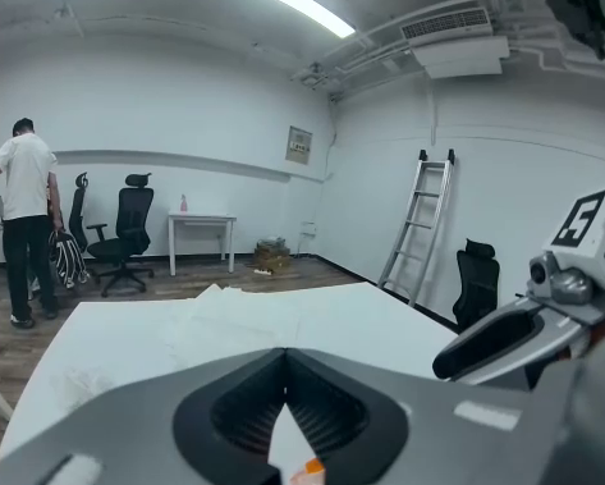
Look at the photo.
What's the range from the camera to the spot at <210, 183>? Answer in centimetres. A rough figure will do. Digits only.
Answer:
220
